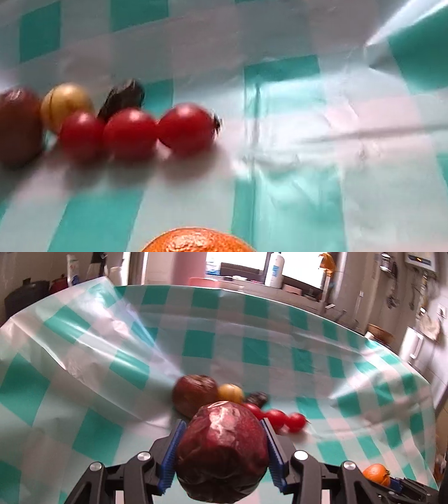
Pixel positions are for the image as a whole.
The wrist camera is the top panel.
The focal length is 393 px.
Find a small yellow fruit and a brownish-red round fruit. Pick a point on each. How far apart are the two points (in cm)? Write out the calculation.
Small yellow fruit: at (67, 104), depth ≈ 28.1 cm
Brownish-red round fruit: at (9, 128), depth ≈ 27.5 cm
Difference in the image plane ≈ 5.0 cm
Depth difference = 28.1 − 27.5 = 0.6 cm
Distance = √(difference in the image plane² + depth difference²) = √(5.0² + 0.6²) = 5.0 cm
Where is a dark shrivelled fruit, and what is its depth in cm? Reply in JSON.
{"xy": [124, 97], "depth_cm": 27.6}
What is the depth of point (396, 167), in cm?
19.0
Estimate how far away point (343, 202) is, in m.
0.186
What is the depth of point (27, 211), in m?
0.258
